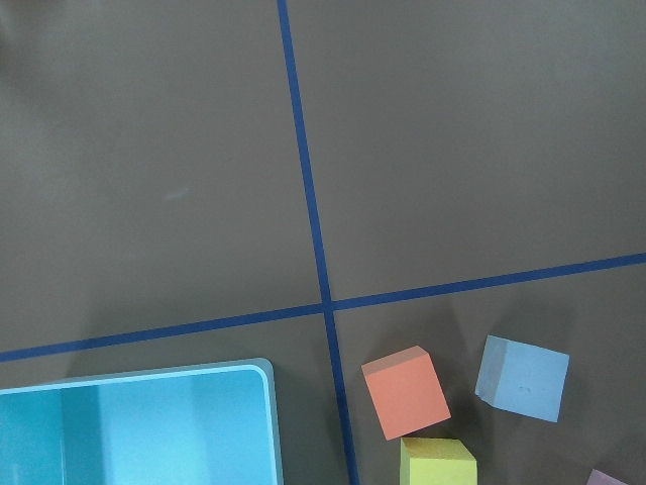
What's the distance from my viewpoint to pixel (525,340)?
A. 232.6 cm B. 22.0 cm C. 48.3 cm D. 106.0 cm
C. 48.3 cm
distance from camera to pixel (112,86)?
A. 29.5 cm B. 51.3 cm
B. 51.3 cm
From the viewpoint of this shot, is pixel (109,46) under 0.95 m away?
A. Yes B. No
A. Yes
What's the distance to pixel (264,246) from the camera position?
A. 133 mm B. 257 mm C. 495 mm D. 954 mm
C. 495 mm
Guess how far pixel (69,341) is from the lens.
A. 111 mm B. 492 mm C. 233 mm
B. 492 mm
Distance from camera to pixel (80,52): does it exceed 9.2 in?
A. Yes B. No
A. Yes
